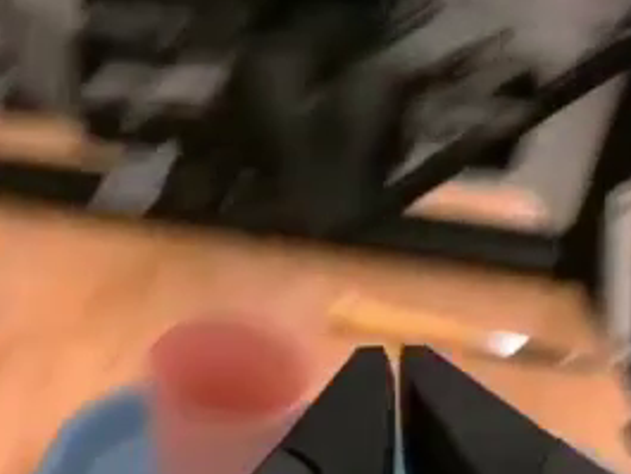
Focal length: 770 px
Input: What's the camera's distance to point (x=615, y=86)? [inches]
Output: 25.0
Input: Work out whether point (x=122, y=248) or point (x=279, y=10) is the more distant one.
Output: point (x=122, y=248)
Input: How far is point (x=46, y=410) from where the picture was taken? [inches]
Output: 18.8
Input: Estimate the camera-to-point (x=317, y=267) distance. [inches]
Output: 26.6
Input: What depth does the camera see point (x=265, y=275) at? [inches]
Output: 25.7
